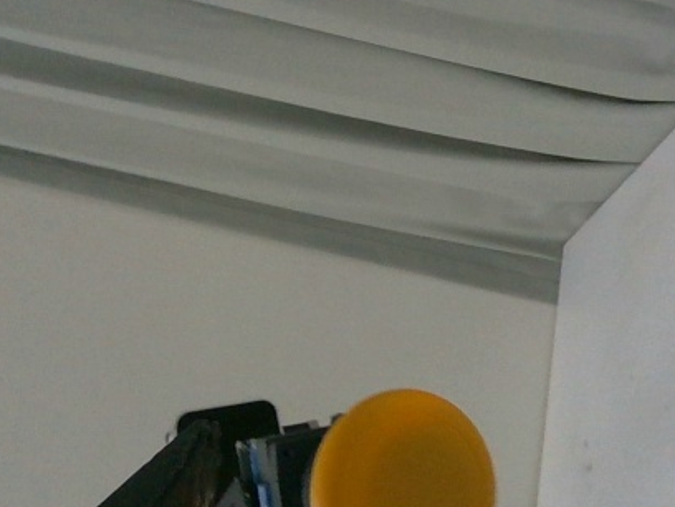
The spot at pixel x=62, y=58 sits 70.2 cm from the camera.
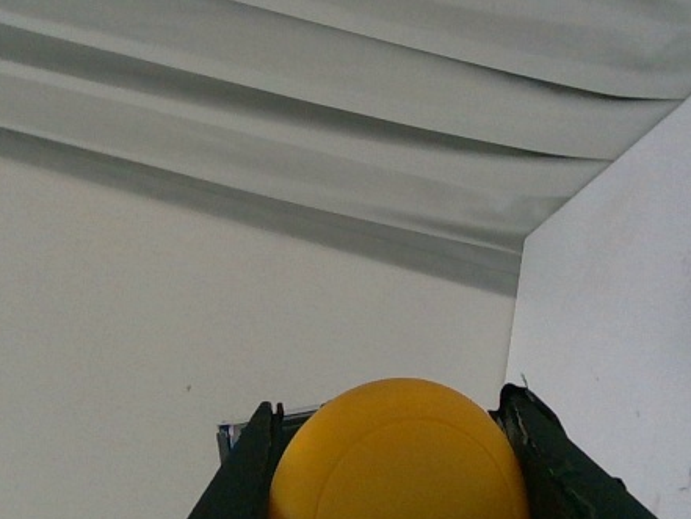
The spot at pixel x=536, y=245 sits 91.0 cm from the camera.
